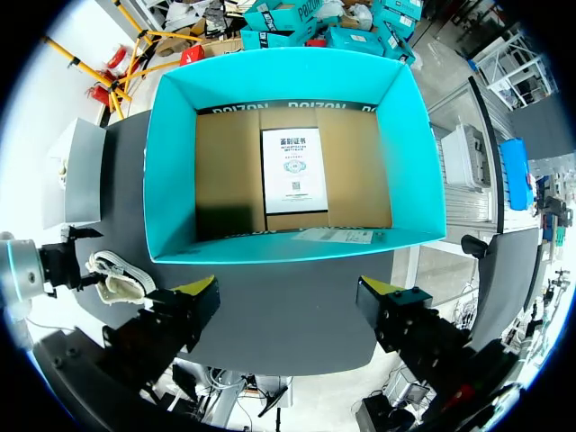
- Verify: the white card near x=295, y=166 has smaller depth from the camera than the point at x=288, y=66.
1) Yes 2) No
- 2) No
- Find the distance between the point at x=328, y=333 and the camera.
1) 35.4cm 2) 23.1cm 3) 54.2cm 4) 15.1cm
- 1) 35.4cm
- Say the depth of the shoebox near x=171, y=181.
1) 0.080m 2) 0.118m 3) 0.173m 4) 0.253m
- 4) 0.253m
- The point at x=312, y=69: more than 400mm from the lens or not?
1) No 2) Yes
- 1) No
